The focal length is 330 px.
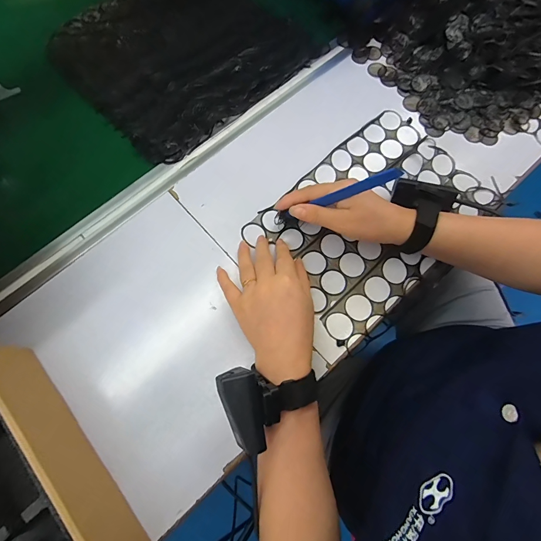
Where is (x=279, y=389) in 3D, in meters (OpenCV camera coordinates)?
(0.008, 0.108, 0.302)

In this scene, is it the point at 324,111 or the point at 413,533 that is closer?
the point at 413,533

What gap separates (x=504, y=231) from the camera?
1.126ft

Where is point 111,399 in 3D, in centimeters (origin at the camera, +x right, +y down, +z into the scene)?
(-17.5, 14.2, 36.7)

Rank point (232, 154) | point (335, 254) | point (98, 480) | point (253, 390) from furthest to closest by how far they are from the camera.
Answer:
point (232, 154)
point (335, 254)
point (98, 480)
point (253, 390)

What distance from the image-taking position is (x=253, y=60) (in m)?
0.501

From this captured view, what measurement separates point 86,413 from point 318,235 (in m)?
0.330

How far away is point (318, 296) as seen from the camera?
39.9 cm

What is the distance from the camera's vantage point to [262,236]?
0.415m

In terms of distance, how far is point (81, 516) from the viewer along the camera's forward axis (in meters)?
0.275

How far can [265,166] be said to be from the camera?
459 mm

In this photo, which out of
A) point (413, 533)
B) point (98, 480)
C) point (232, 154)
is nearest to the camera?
point (413, 533)

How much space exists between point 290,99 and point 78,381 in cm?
45.2

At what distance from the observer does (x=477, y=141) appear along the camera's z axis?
1.527ft

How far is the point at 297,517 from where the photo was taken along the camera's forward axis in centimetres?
29.3

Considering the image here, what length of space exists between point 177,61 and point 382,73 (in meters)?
0.304

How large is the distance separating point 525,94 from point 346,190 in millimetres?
360

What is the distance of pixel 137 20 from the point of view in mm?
508

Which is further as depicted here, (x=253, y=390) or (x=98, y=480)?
(x=98, y=480)

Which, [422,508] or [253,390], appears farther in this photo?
[253,390]

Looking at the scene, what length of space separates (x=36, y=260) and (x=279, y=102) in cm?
38.2

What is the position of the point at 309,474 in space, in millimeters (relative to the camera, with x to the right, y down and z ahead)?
(36, 187, 305)

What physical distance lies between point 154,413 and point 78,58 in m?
0.500
